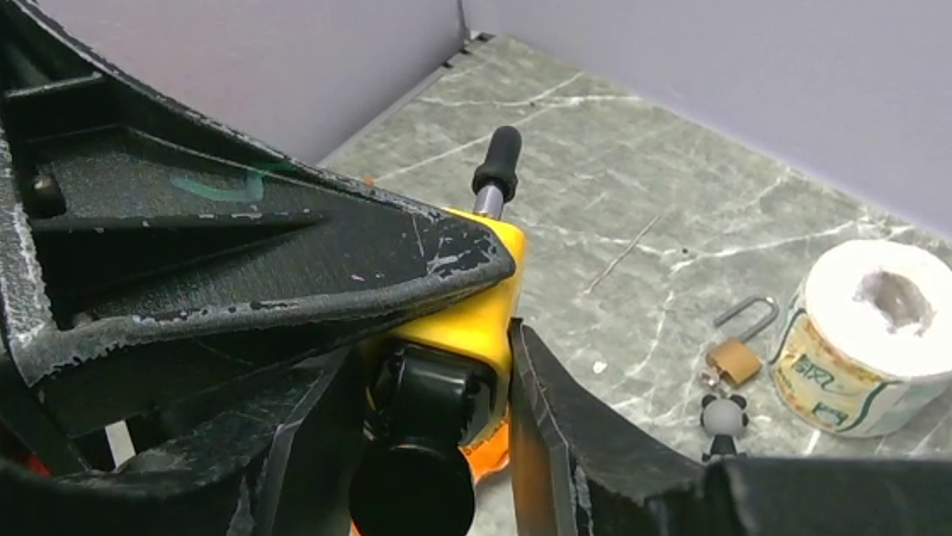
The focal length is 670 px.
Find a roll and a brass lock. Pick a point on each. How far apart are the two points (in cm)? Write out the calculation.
Roll: at (872, 337), depth ~ 39.2 cm
Brass lock: at (736, 356), depth ~ 48.4 cm
Gap in the image plane ~ 5.0 cm
Depth gap = 48.4 - 39.2 = 9.2 cm
Straight-line distance = sqrt(gap in the image plane**2 + depth gap**2) = sqrt(5.0**2 + 9.2**2) = 10.5 cm
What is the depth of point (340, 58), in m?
0.648
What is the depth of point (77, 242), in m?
0.101
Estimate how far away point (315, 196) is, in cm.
13.0
